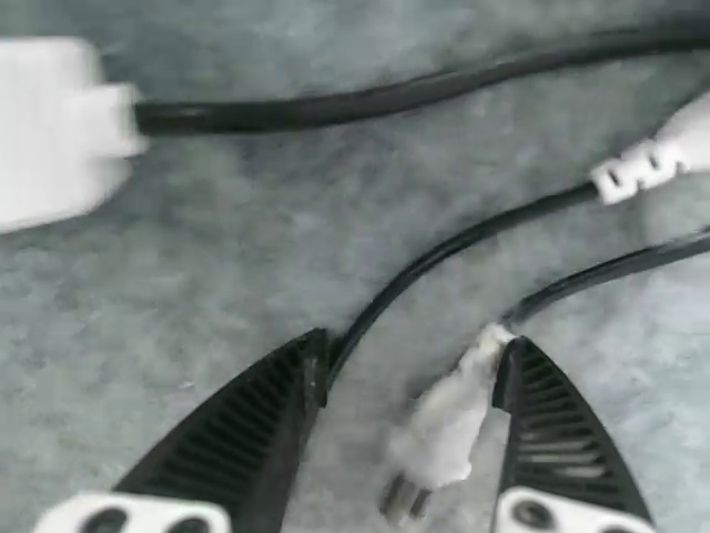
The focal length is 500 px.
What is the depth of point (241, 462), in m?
0.09
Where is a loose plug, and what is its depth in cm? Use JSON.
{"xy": [438, 445], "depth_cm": 12.5}
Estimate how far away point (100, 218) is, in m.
0.10
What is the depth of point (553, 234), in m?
0.11
